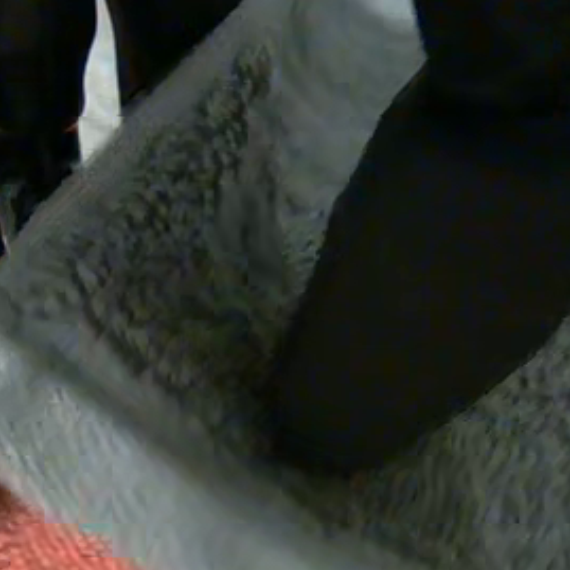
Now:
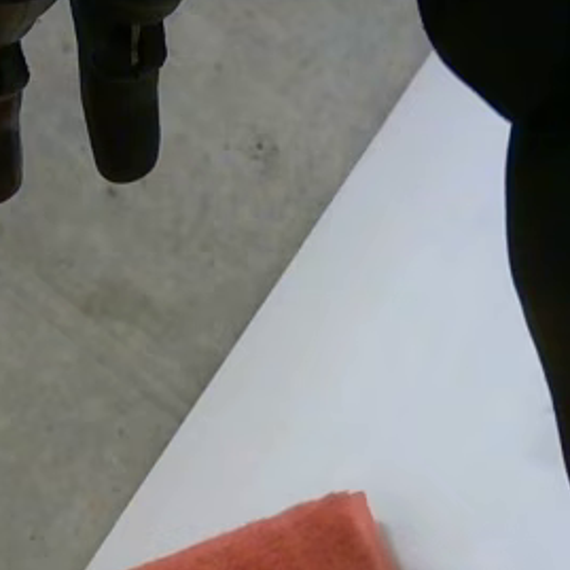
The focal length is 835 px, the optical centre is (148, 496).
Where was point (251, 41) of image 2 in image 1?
out of view
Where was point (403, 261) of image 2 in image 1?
out of view
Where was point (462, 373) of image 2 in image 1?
out of view
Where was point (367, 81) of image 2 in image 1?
out of view
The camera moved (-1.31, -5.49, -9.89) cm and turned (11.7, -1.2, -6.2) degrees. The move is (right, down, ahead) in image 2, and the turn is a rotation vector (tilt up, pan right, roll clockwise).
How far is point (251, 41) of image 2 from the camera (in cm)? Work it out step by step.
Same point in image 1: out of view, so can't triangulate
Depth ≈ 67.1 cm
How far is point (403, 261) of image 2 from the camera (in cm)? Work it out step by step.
Same point in image 1: out of view, so can't triangulate
Depth ≈ 50.7 cm
